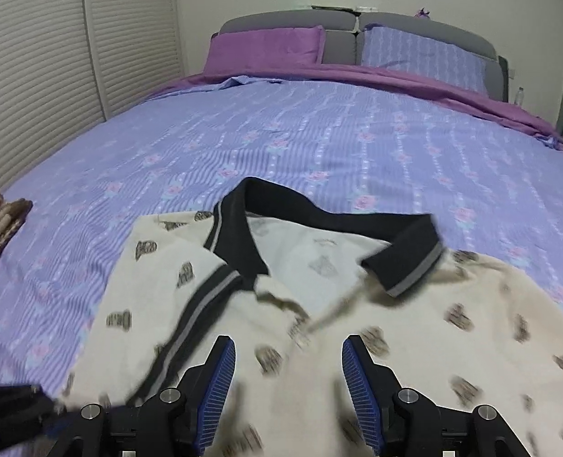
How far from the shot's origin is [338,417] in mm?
124

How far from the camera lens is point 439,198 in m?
0.26

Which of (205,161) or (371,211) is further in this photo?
(205,161)

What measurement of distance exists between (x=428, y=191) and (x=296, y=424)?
0.26 m

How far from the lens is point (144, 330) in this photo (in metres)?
0.17

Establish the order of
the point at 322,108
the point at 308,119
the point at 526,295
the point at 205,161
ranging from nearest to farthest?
the point at 526,295
the point at 205,161
the point at 308,119
the point at 322,108

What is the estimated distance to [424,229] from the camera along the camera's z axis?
198 mm

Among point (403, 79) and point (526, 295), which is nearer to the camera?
point (526, 295)

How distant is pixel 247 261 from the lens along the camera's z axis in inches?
8.11

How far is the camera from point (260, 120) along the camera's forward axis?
47.1cm

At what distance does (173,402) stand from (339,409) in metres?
0.10

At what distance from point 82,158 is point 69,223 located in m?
0.32

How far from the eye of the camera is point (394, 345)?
6.16 inches

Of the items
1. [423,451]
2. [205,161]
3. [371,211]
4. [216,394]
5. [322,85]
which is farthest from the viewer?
[322,85]

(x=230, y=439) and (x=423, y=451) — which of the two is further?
(x=230, y=439)

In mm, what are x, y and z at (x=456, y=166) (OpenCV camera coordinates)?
(234, -91, 324)

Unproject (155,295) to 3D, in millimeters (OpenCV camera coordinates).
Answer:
(-95, 48, 192)

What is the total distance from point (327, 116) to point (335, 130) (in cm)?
8.1

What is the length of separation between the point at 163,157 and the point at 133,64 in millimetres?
1767

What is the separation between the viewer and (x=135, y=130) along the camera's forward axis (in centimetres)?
58.6

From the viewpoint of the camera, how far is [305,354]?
156mm

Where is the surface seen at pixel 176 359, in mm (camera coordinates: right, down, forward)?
(-68, 81, 157)

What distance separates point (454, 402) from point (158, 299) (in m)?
0.21
